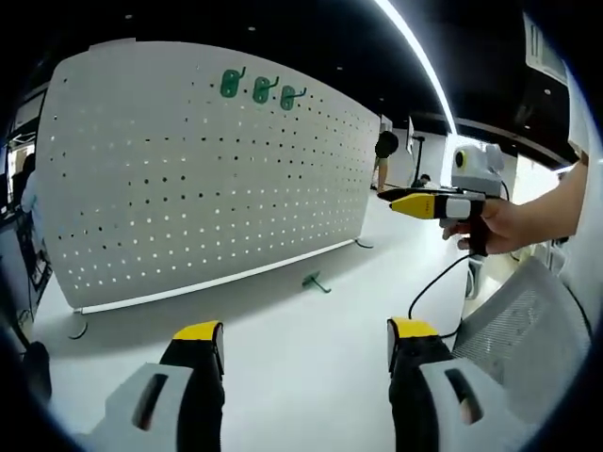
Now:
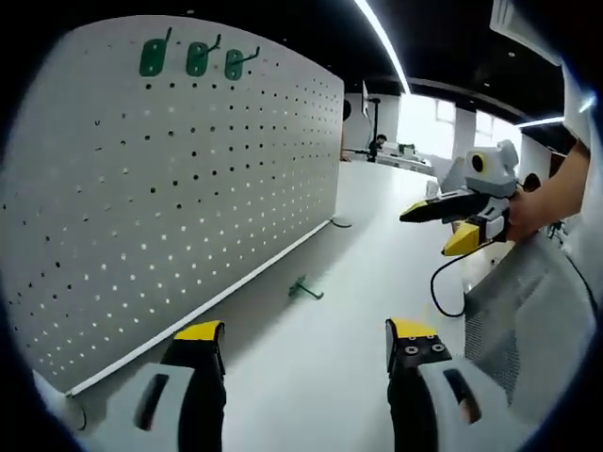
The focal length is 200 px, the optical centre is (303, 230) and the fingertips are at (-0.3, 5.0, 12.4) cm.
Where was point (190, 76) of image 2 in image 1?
[255, 103]
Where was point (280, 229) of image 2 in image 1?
[307, 234]
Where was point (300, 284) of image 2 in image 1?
[314, 278]
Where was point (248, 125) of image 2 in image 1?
[294, 146]
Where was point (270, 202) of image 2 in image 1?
[303, 209]
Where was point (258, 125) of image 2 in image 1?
[302, 147]
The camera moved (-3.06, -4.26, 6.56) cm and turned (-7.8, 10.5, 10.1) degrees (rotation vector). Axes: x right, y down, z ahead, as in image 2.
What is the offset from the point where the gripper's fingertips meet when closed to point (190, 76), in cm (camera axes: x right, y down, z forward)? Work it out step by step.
In image 1: (255, 103)
Lens distortion: too large to triangulate
Estimated depth ≈ 13.3 cm
Right of the camera ≈ -11.5 cm
Down from the camera ≈ -15.7 cm
From the fingertips = (right, down, depth) - fingertips = (-11.5, -15.7, 13.3) - (-0.3, 5.0, 12.4) = (-11.2, -20.7, 0.9) cm
Between the fingers? no
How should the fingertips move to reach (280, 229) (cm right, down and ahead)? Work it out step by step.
In image 1: (307, 234)
Lens distortion: small
With the camera's turn undone = (307, 234) rotated by (7.8, -10.5, -10.1) degrees = (268, 209)
Disparity in y = 209 - 229 = -20 px
Pixels from centre = 209 - 230 = -21 px
Depth = (focal length * move down - pixels from centre * move ahead) / disparity = (200 * (-4.26) - (-21) * 6.56) / (-20) = (-852 - (-137.76)) / (-20) = -714.24 / (-20) = 35.7 cm
Right of the camera = (x - centre x) * depth / focal length = (280 - 303) * 35.7 / 200 = -4.1 cm
Down from the camera = (y - centre y) * depth / focal length = (229 - 230) * 35.7 / 200 = -0.2 cm
From the fingertips = (right, down, depth) - fingertips = (-4.1, -0.2, 35.7) - (-0.3, 5.0, 12.4) = (-3.8, -5.2, 23.3) cm
Between the fingers? no
